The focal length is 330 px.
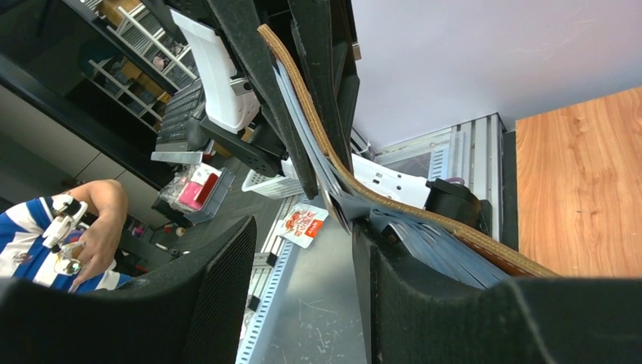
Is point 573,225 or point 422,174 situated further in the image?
point 422,174

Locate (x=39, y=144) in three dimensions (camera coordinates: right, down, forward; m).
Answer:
(-3.060, -0.392, 3.544)

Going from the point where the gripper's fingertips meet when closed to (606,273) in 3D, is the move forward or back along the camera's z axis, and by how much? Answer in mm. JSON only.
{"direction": "forward", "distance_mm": 220}

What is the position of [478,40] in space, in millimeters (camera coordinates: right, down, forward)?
(267, -233, 539)

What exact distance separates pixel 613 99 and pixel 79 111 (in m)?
4.486

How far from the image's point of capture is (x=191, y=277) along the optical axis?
0.256 feet

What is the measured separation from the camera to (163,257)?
90.8 cm

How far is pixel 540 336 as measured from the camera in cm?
3.1

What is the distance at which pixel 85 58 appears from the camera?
3955 millimetres

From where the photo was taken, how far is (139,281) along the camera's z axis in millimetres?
76

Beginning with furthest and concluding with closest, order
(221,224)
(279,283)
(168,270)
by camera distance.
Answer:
1. (221,224)
2. (279,283)
3. (168,270)

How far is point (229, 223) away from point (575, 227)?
2.996 meters

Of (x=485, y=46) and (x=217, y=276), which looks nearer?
(x=217, y=276)

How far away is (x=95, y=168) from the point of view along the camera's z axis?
12.271 ft

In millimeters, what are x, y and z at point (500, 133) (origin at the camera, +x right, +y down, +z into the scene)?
(346, -88, 614)

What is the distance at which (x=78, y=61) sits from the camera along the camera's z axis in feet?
12.952

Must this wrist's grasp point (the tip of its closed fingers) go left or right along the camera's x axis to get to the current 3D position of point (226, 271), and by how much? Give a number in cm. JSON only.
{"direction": "left", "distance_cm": 2.1}

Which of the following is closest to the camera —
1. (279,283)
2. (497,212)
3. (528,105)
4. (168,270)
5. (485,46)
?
(168,270)

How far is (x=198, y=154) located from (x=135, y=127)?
4.357 meters

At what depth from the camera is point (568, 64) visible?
52.0 cm

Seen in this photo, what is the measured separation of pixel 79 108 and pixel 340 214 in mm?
4519

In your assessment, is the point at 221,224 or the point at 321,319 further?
the point at 221,224

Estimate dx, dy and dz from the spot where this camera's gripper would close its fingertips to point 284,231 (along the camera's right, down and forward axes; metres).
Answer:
(-0.081, 0.114, 0.695)

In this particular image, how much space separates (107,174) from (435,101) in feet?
13.612

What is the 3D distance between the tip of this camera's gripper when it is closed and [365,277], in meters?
0.050

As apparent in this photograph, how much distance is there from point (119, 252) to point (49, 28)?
4274mm

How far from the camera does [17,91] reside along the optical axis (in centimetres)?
319.8
